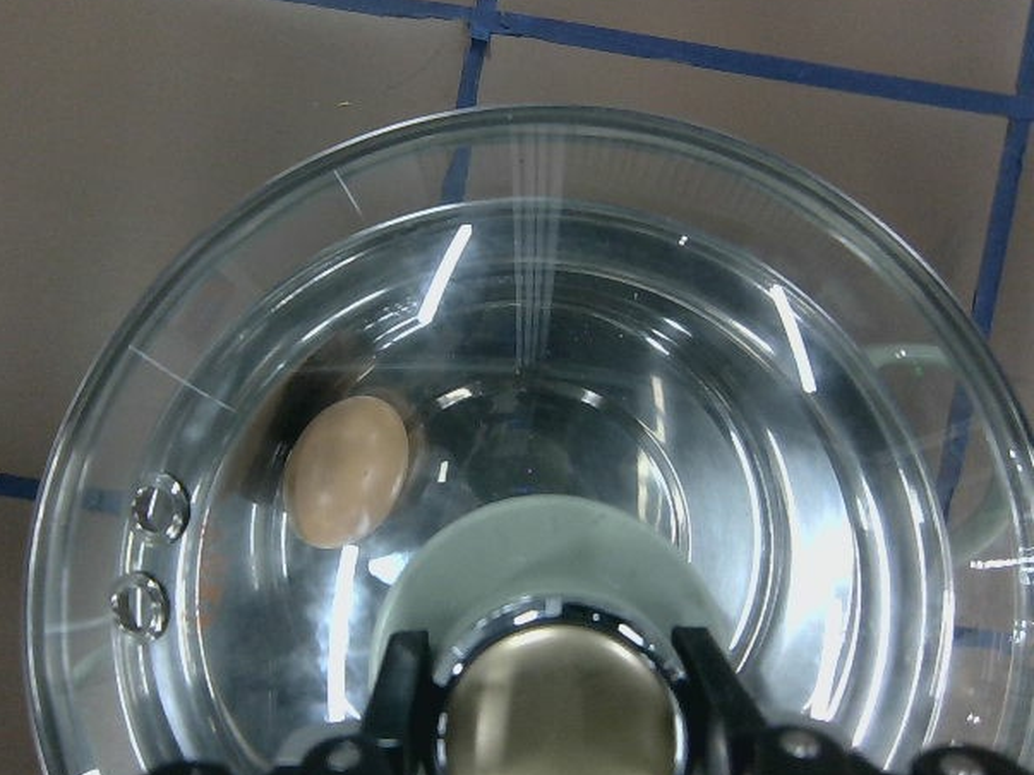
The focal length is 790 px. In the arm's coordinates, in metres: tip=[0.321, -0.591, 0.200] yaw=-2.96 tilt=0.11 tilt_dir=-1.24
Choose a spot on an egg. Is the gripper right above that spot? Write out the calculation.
Egg: at (345, 467)
Going straight down, the gripper lands at: (549, 678)
Gap right in the picture ≈ -0.060 m
Gap up in the picture ≈ 0.034 m
Picture right, in the arm's axes = (cos(yaw), sin(yaw)) = (cos(-2.96), sin(-2.96)) = (-0.984, -0.181)
Picture up, in the arm's axes = (-sin(yaw), cos(yaw)) = (0.181, -0.984)
Move = gap right × picture right + gap up × picture up = -0.060 × (-0.984, -0.181) + 0.034 × (0.181, -0.984) = (0.065, -0.023) m
Goal = tip + move = (0.321, -0.591) + (0.065, -0.023) = (0.386, -0.614) m
Length of the move = √(0.065² + (-0.023)²) = 0.069 m
Lined up (within 0.02 m)? 0.069 ≥ 0.02, so no
